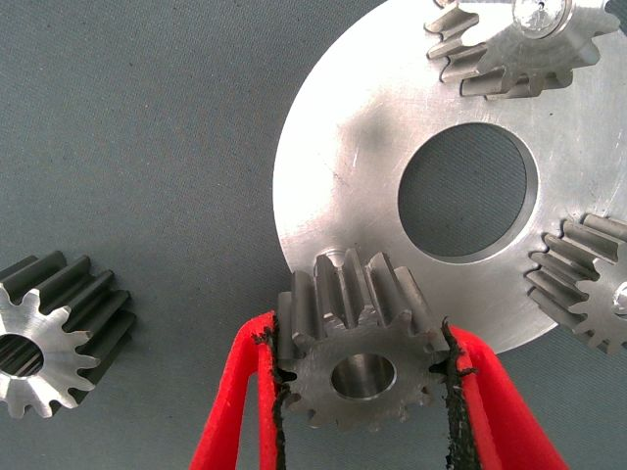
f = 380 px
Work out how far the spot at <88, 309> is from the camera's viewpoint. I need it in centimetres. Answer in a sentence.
The spot at <88, 309> is at a depth of 13.1 cm.
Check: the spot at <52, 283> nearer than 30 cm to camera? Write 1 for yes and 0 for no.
1
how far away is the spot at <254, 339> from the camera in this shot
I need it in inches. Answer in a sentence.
The spot at <254, 339> appears at a camera distance of 3.3 in.
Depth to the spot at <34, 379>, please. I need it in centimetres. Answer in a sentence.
The camera is separated from the spot at <34, 379> by 12.4 cm.
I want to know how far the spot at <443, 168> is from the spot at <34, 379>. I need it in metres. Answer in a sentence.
The 3D distance between the spot at <443, 168> and the spot at <34, 379> comes to 0.158 m.
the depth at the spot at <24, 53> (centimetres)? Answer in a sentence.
Seen from the camera, the spot at <24, 53> lies at a depth of 12.2 cm.
